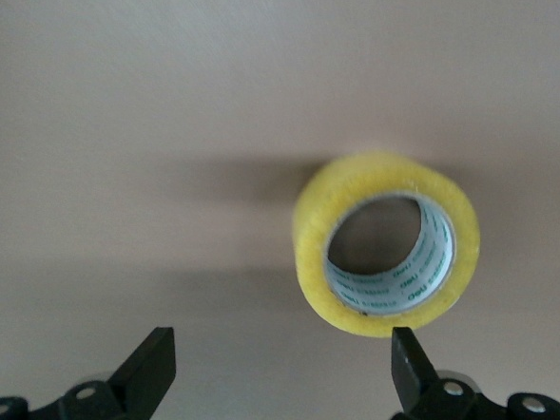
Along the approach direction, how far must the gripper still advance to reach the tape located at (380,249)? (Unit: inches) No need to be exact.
Around 4 in to go.
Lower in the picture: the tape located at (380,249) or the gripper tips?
In the picture, the gripper tips appear lower than the tape located at (380,249).
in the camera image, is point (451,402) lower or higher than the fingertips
Point (451,402) is lower in the camera image.
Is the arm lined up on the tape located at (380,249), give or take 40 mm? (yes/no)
No
